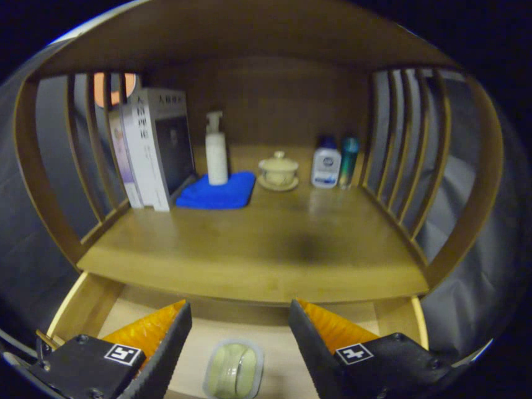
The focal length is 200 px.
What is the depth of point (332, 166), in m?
0.389
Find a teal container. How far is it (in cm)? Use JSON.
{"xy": [350, 150], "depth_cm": 36.3}
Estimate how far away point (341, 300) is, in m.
0.185
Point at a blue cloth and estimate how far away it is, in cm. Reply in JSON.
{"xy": [203, 195], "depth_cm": 36.9}
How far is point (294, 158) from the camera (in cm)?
43.1
